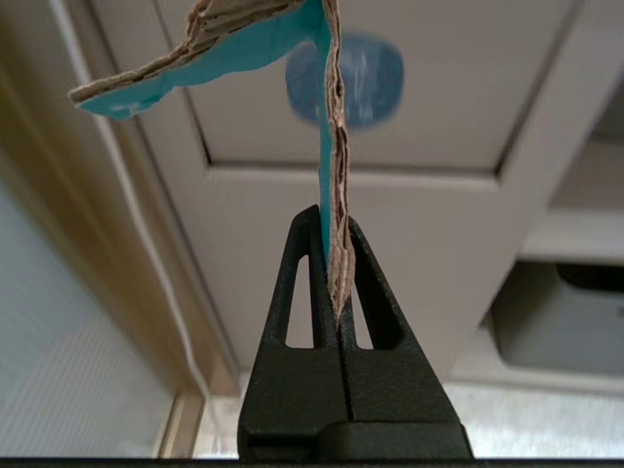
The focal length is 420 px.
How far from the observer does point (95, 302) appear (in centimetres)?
46.4

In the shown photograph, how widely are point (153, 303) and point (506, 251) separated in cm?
42.1

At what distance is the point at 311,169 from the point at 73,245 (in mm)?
246

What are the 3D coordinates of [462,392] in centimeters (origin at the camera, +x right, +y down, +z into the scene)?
(28.6, 30.4, 82.6)

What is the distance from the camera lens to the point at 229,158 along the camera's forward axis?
414mm

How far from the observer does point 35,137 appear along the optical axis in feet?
1.074

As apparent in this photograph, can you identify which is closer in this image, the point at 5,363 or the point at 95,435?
the point at 5,363

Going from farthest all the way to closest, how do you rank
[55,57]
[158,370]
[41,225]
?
[158,370] → [41,225] → [55,57]

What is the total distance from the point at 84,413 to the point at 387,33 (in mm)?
487

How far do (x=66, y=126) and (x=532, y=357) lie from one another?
2.613 ft

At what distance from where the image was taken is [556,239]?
1.695ft

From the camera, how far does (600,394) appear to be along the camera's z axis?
0.815 m

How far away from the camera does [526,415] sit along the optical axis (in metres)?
0.796

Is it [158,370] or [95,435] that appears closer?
[95,435]

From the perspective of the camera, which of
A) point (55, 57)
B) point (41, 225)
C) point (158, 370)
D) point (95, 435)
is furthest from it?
point (158, 370)

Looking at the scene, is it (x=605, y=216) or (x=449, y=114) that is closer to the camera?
(x=449, y=114)

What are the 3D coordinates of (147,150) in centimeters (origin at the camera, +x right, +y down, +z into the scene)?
(-15.8, -7.9, 39.3)

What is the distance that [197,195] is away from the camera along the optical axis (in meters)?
0.439

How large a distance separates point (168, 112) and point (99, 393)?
34.6cm

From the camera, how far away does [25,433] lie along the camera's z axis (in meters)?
0.370

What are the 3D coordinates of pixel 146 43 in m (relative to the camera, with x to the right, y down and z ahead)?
(-0.125, -0.144, 0.312)

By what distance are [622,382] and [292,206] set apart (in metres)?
0.740

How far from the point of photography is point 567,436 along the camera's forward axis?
0.773m
